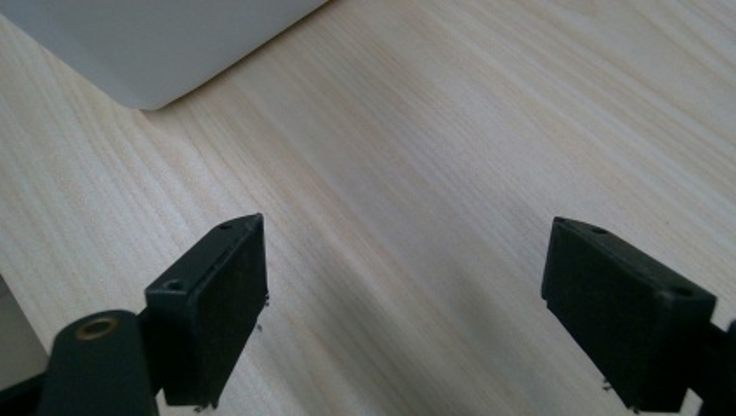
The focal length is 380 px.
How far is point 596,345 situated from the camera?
7.7 centimetres

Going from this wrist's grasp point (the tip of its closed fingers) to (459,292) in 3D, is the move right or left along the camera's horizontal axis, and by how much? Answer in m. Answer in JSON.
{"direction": "right", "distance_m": 0.022}

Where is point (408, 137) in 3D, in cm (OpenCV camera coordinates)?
(1.6, -2.6, 14.2)

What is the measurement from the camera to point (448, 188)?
5.37 inches

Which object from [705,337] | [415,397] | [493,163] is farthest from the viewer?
[493,163]

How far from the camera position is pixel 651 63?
0.15 m

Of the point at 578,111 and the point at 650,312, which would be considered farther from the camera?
the point at 578,111

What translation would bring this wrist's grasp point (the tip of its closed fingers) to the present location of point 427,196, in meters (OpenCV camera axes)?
(0.013, -0.011, 0.023)

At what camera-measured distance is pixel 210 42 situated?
0.431 ft

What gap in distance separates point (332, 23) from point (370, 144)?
2.31 inches

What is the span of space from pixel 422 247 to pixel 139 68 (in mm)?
110

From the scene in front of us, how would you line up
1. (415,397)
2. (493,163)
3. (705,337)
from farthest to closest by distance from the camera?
(493,163)
(415,397)
(705,337)

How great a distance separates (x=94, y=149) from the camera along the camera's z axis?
143 mm

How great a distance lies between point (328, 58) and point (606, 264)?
124 mm

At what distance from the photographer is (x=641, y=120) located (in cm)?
14.3

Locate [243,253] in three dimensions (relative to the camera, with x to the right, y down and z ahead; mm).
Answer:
(-27, 10, 83)

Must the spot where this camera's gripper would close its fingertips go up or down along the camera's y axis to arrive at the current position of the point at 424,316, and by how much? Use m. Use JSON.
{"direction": "down", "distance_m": 0.029}

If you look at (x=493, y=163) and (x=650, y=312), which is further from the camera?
(x=493, y=163)

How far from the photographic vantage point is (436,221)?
0.13 metres

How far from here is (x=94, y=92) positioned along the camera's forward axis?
5.91 inches

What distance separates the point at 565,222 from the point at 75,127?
6.82 inches

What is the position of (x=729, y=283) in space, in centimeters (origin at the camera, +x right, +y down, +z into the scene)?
(12.1, 2.5, 12.6)

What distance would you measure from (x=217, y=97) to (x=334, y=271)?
8.3 centimetres

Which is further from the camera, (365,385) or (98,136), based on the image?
(98,136)

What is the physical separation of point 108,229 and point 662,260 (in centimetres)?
19.4

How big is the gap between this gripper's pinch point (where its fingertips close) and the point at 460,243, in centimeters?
3.0

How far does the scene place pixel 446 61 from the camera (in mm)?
152
